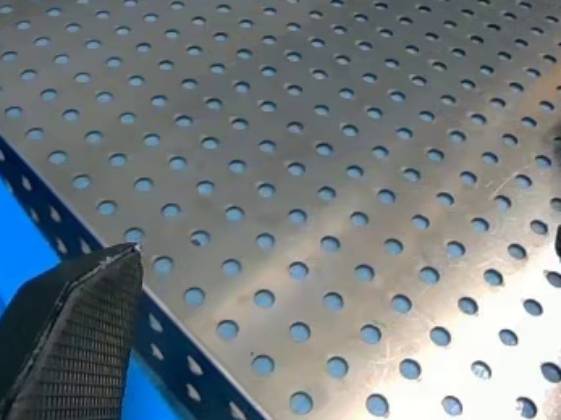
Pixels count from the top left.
Q1. In this picture, how far from the camera is the spot at <519, 197> in mm? Answer in a sentence.
A1. The camera is separated from the spot at <519, 197> by 246mm.

Q2. In this picture, how far from the camera is the spot at <393, 226> in mm? Answer in a sentence.
A2. The camera is separated from the spot at <393, 226> by 234mm.

Q3. In this picture, how far from the camera is the spot at <222, 386> in mm? Answer in a sentence.
A3. The camera is separated from the spot at <222, 386> by 162mm.

Q4. In this picture, how far from the camera is the spot at <434, 178> in mm? Answer in a sentence.
A4. The camera is separated from the spot at <434, 178> by 249mm.

Q5. In this picture, how far from the camera is the spot at <37, 67> in mm? Answer in a sentence.
A5. The camera is separated from the spot at <37, 67> by 271mm.

Q6. In this picture, how far from the camera is the spot at <67, 375> in mm? Answer in a sentence.
A6. The camera is separated from the spot at <67, 375> by 75mm.

Q7. So how far away from us is the spot at <5, 277> in this picture in mm? Answer in a sentence.
A7. Looking through the camera, the spot at <5, 277> is about 129mm away.

Q8. Please compute the straight-line distance between the spot at <519, 197> and the spot at <5, 277>. (Unit: mm) Answer in a sentence.
A8. The actual distance between the spot at <519, 197> and the spot at <5, 277> is close to 189mm.

